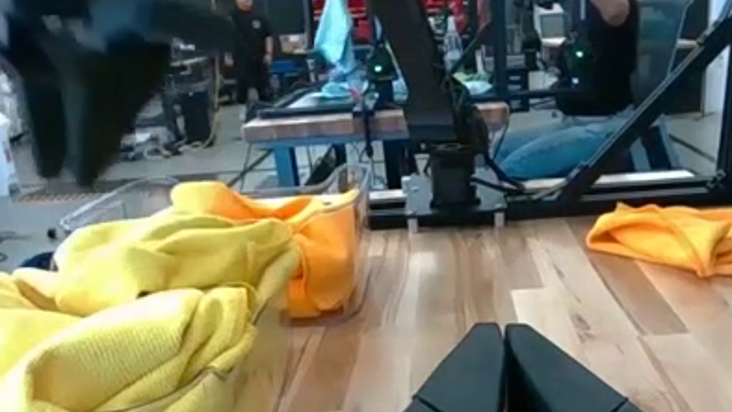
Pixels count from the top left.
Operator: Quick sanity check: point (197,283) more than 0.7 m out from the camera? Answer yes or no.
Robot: no
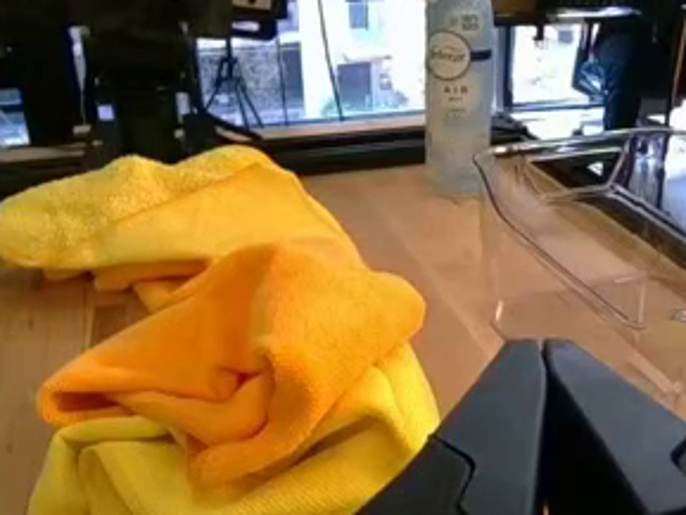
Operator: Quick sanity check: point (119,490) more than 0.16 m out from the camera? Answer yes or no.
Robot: yes
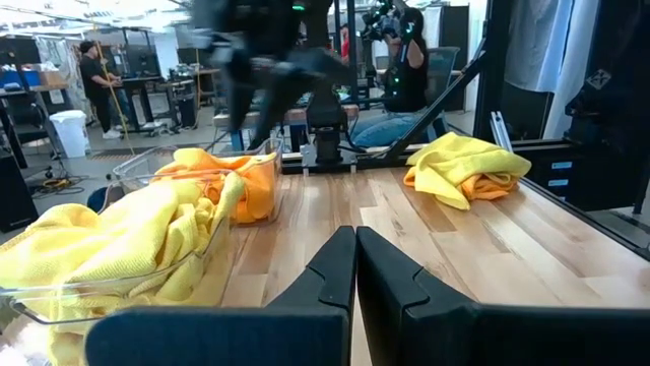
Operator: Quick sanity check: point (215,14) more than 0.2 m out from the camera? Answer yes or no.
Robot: yes
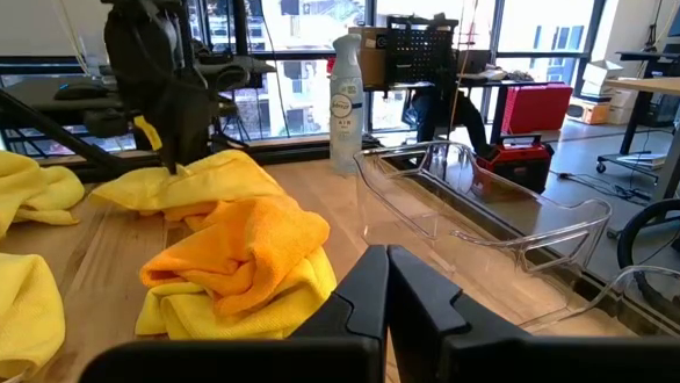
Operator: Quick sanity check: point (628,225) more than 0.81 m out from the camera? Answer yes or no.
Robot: yes
